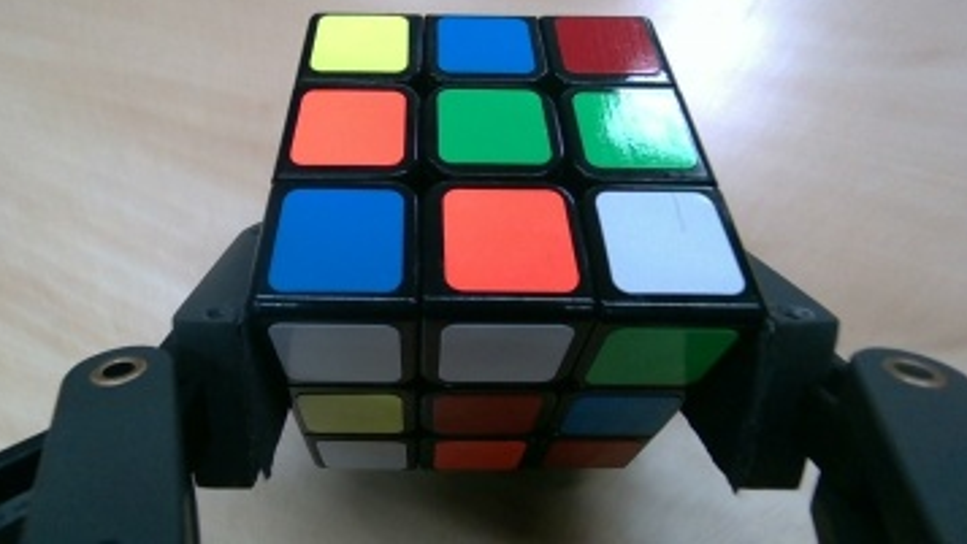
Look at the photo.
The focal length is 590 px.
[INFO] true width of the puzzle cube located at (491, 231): 6.0 centimeters
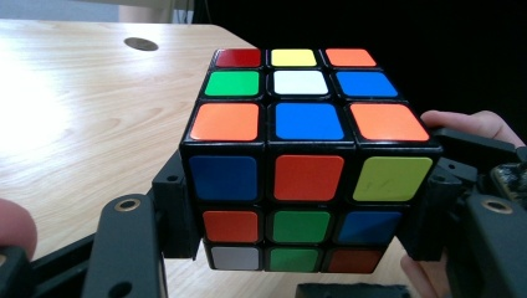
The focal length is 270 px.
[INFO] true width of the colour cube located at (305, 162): 6.2 centimeters
